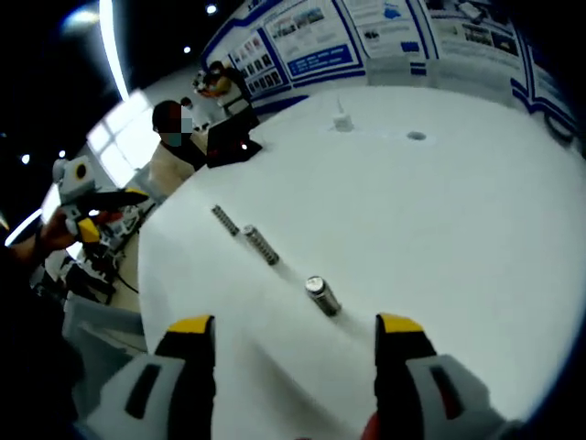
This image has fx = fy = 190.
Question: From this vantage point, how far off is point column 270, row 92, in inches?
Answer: 101.9 in

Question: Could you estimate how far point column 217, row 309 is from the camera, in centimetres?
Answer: 20.3 cm

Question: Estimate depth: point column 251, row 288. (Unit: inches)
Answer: 8.2 in

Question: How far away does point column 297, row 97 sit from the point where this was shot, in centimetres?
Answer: 239.9 cm

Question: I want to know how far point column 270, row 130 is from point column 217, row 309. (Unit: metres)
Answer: 0.619 m

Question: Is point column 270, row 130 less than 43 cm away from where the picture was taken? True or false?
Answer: False

